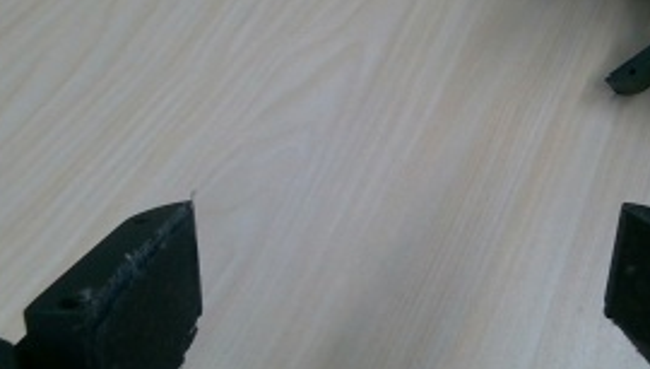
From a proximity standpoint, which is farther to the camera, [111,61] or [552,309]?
[111,61]

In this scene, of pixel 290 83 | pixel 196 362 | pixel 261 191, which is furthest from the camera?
pixel 290 83

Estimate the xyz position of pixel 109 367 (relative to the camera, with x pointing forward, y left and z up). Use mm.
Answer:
(68, 27, -23)

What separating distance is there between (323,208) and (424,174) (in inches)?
1.91

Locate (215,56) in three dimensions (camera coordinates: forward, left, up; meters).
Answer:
(0.273, 0.055, 0.065)

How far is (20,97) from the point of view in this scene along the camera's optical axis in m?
0.262

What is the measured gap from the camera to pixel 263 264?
21.7 centimetres

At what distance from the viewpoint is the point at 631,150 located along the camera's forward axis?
0.782 feet

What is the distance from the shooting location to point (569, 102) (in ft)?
0.831

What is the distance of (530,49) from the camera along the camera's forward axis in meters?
0.271

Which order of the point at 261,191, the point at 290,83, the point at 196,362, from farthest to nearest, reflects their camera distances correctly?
1. the point at 290,83
2. the point at 261,191
3. the point at 196,362

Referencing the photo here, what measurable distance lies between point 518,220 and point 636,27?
144 millimetres

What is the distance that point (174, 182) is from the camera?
0.237 meters

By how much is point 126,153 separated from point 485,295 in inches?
6.71

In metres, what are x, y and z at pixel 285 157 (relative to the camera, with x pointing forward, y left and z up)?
(0.241, 0.018, 0.012)

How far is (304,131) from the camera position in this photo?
0.816 ft

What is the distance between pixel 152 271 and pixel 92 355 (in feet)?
0.053

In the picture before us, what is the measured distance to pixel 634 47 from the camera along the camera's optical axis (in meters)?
0.270

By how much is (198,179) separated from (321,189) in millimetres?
55

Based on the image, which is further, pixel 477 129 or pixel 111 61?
pixel 111 61

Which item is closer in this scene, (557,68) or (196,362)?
(196,362)

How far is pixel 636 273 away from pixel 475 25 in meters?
0.222

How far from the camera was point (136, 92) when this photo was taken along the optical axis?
0.262 meters
